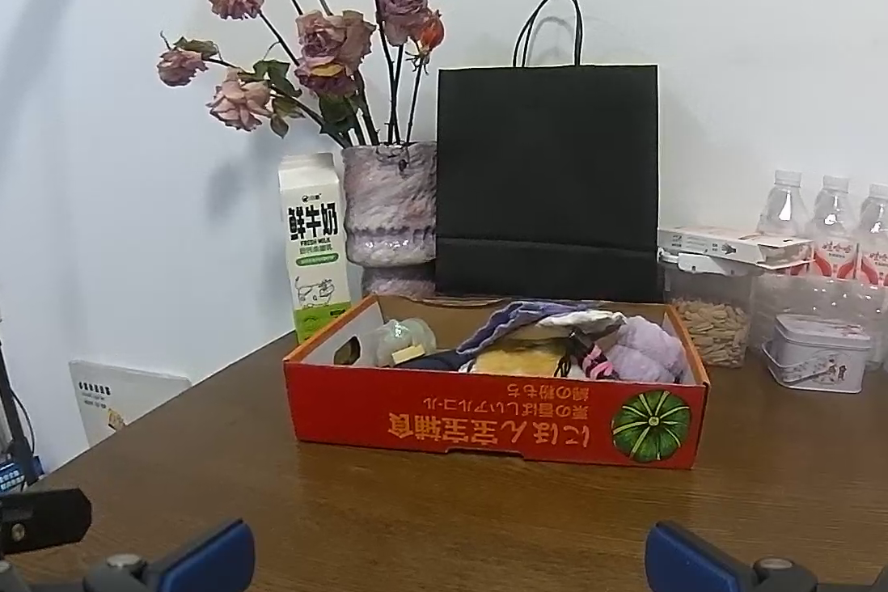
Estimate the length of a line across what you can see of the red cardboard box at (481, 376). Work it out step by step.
Actual size ≈ 32.0 cm
Opposite edges: (283, 366), (707, 388)
Apparent size = √((707 - 283)² + (388 - 366)²) = 425 px
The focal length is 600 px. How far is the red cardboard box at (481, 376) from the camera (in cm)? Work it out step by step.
Distance = focal length × actual size / apparent size = 600 × 32.0 / 425 = 45.2 cm
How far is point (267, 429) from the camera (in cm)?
51.7
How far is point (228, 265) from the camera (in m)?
0.94
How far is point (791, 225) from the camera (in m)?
0.60
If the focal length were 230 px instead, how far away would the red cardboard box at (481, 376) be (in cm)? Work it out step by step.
Distance = focal length × actual size / apparent size = 230 × 32.0 / 425 = 17.3 cm
